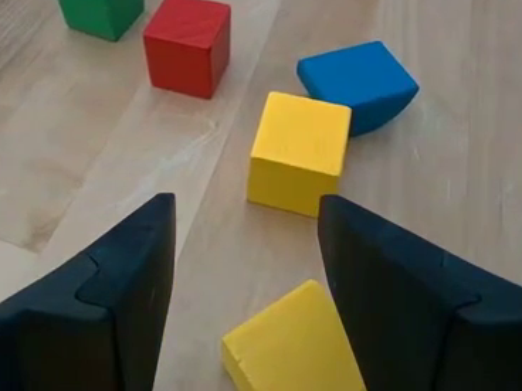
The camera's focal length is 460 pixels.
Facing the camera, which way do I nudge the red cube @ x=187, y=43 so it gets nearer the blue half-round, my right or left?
left
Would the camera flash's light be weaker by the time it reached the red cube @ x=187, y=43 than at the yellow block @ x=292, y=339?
yes
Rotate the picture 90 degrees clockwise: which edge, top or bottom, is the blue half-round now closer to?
bottom
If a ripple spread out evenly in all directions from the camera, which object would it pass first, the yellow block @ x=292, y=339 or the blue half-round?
the yellow block
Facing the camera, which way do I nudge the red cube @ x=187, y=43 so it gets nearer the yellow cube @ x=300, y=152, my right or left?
left
